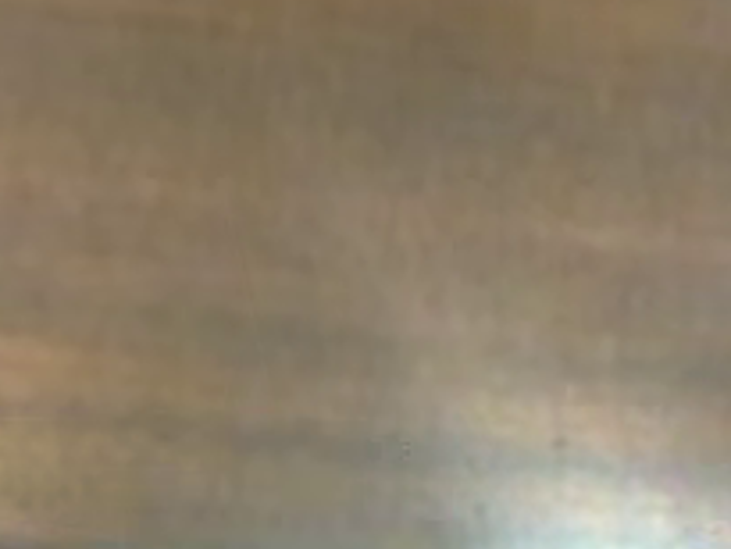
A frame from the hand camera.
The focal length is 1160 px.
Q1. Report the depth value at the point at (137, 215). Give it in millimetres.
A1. 413

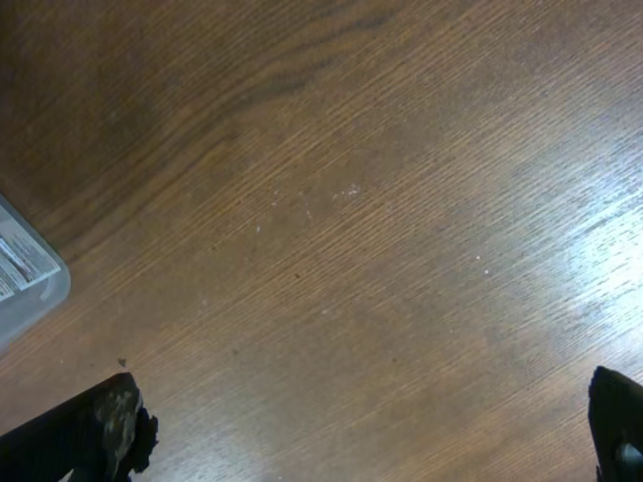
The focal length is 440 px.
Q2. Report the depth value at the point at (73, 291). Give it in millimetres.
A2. 264

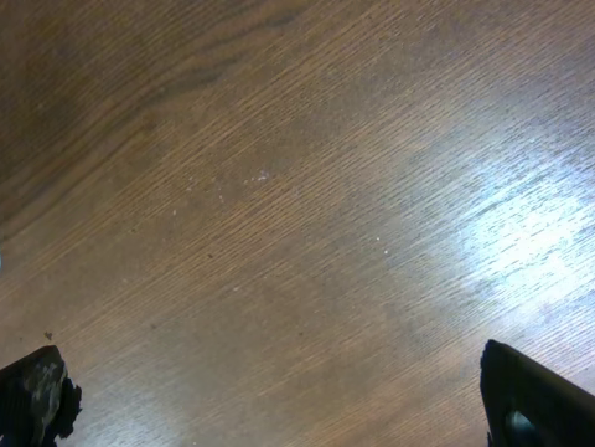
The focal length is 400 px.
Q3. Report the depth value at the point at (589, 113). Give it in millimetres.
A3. 240

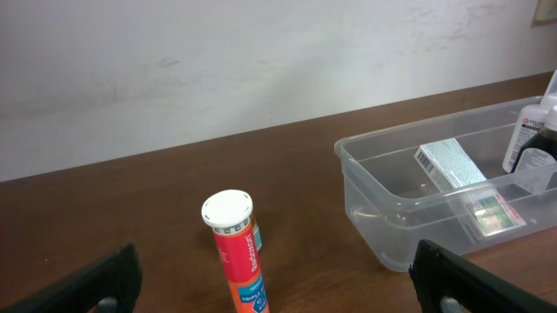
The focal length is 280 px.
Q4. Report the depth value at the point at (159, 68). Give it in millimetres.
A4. 539

